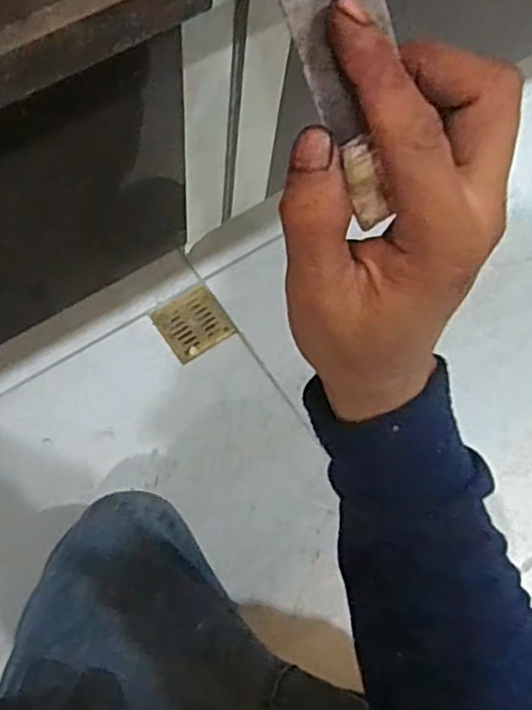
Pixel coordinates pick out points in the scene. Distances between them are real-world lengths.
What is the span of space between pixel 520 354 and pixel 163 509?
62.3cm

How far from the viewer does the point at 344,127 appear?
8.81 inches

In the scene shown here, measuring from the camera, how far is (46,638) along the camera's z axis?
0.573 m

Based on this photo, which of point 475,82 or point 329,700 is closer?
point 475,82

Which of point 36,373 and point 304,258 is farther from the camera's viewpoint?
point 36,373

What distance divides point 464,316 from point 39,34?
0.944 metres

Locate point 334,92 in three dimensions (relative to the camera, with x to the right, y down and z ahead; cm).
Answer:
(2.2, -8.8, 21.8)

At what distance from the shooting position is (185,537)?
686 mm

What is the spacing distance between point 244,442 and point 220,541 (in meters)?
0.141

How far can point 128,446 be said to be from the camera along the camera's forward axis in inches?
37.50

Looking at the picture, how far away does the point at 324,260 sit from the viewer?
22.8cm

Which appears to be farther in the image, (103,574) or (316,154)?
(103,574)

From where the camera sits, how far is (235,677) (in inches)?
21.01

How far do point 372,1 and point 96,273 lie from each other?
7.86 inches

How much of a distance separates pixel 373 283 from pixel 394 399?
64 millimetres

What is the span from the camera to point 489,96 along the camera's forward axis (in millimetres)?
219

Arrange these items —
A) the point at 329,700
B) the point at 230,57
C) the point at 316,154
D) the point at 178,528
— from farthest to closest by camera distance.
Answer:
the point at 178,528 → the point at 329,700 → the point at 230,57 → the point at 316,154

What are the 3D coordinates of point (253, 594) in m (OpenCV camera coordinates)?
(-0.021, 0.329, 0.922)

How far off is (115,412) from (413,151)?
825mm

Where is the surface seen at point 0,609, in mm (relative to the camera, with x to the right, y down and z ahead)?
(-357, 340, 857)

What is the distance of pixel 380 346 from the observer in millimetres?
251

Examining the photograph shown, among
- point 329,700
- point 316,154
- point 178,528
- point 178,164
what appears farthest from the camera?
point 178,528

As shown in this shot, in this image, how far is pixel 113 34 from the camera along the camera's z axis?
0.199 meters
